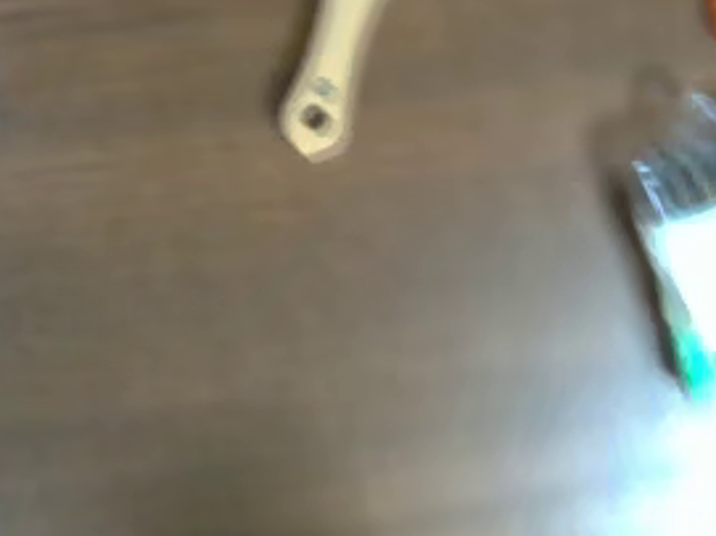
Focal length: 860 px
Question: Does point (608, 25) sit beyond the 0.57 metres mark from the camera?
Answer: No

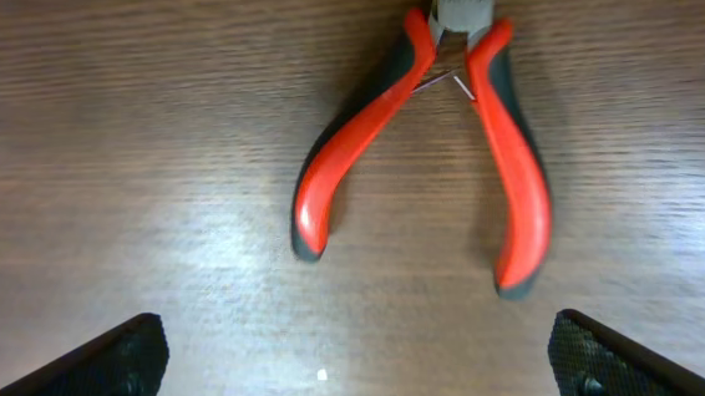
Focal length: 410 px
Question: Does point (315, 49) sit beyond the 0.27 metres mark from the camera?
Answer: No

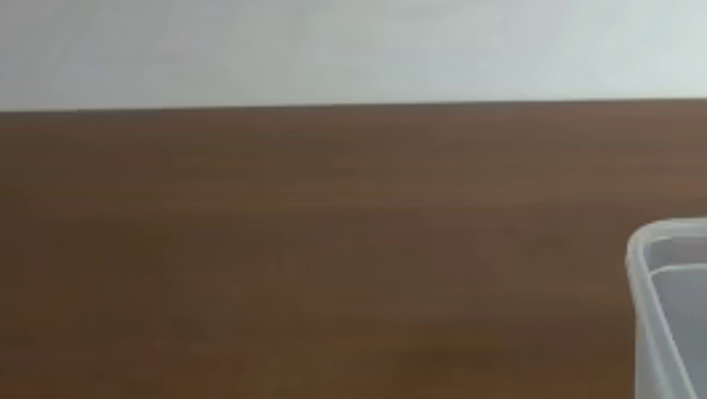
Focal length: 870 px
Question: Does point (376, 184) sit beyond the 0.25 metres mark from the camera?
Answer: Yes

